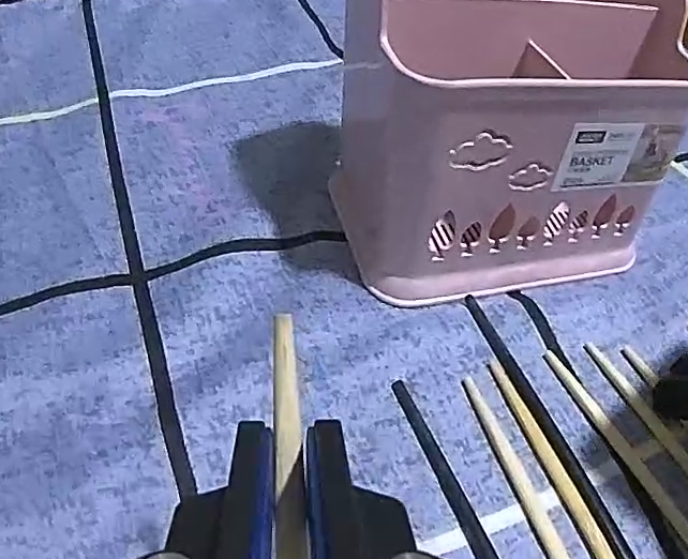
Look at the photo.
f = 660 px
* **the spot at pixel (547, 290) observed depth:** 29.9 cm
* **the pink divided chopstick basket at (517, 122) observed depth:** 23.2 cm
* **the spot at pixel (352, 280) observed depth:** 29.5 cm
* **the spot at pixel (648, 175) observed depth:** 27.4 cm
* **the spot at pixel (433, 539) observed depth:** 21.4 cm
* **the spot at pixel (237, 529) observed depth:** 8.7 cm
